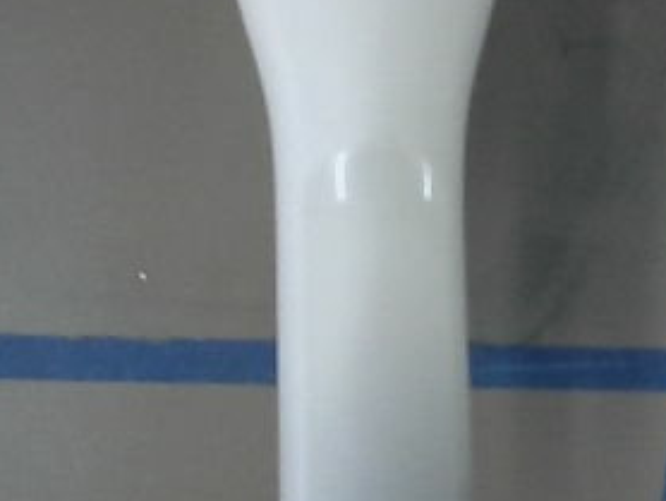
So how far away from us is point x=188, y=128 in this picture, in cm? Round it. 22 centimetres
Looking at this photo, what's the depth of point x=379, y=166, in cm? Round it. 14 centimetres
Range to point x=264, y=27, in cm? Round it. 14 centimetres
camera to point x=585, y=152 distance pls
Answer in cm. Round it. 23 centimetres
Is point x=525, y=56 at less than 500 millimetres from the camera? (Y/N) Y
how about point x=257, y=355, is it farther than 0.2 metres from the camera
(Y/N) Y
